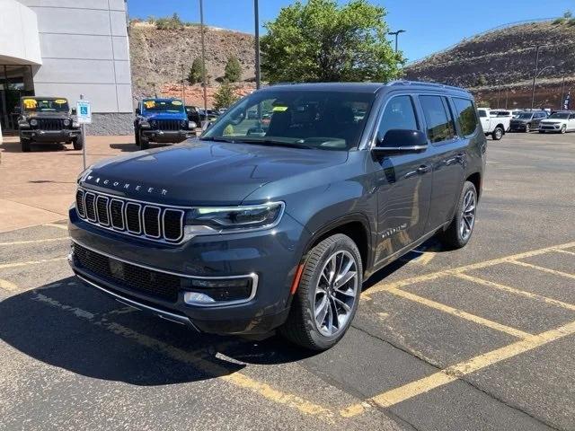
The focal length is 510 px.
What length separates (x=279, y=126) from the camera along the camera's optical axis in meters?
4.41

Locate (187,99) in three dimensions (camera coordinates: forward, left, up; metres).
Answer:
(65.31, 12.78, 14.84)

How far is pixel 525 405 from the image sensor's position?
303 centimetres

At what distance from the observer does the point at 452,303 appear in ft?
15.1

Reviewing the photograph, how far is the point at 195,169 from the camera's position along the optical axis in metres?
3.30

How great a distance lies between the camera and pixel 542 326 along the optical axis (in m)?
4.14

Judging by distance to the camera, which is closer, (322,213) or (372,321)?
(322,213)

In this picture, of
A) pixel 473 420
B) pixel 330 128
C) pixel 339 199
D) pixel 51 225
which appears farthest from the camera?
pixel 51 225

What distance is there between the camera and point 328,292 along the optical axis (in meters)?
3.62

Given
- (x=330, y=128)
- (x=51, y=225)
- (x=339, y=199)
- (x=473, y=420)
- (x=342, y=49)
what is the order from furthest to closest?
(x=342, y=49) → (x=51, y=225) → (x=330, y=128) → (x=339, y=199) → (x=473, y=420)

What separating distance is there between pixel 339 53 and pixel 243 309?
98.5 ft

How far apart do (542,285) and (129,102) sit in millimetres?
27141

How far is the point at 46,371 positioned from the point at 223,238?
1.60m

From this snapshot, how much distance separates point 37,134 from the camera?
18594 mm

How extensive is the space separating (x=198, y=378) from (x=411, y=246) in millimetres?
2373

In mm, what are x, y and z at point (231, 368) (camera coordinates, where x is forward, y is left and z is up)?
(3436, 377, -1028)

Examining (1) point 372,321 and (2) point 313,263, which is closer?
(2) point 313,263

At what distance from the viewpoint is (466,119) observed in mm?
6152

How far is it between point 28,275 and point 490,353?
4458 millimetres

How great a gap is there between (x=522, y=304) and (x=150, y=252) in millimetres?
3349

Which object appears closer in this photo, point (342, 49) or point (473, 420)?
point (473, 420)

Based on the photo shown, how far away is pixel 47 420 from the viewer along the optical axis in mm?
2861

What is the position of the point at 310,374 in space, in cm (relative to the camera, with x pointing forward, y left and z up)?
(335, -15, -104)
